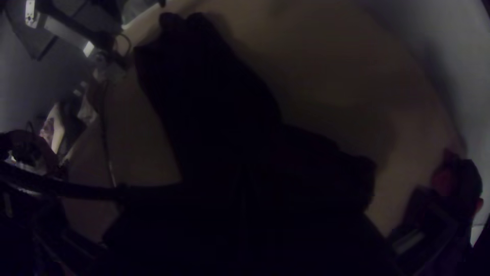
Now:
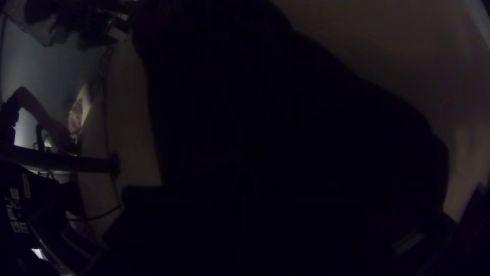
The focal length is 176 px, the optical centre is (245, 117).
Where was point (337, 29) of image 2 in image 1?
[306, 98]
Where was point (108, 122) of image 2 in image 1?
[110, 154]
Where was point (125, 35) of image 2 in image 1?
[124, 72]
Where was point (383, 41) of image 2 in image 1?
[335, 105]
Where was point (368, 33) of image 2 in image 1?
[326, 100]
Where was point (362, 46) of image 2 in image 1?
[321, 110]
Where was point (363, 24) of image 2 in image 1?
[324, 93]
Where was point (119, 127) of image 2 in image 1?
[126, 160]
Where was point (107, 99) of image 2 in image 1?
[107, 132]
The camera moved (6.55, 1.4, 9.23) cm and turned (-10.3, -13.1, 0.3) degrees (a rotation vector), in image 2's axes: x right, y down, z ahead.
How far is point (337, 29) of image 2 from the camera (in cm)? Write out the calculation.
In image 1: (306, 98)
Lens distortion: too large to triangulate
Depth by eye ~ 15.3 cm
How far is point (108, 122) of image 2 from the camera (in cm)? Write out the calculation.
In image 1: (110, 154)
Lens distortion: too large to triangulate
Depth by eye ~ 30.0 cm
